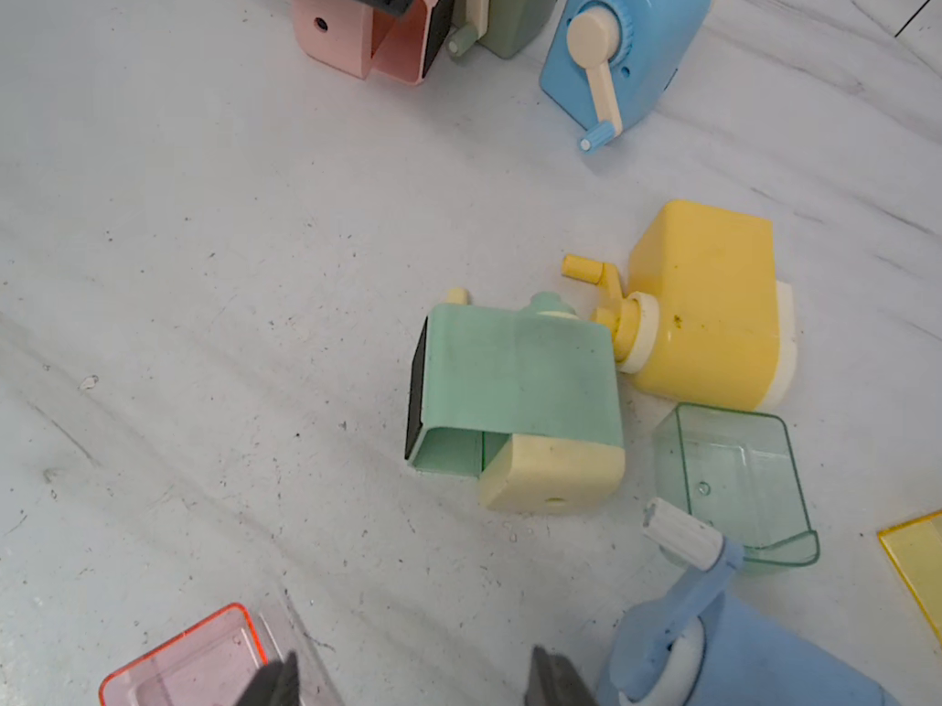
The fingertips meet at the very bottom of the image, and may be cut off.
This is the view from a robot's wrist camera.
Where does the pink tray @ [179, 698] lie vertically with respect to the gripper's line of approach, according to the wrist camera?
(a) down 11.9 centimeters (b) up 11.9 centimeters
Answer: a
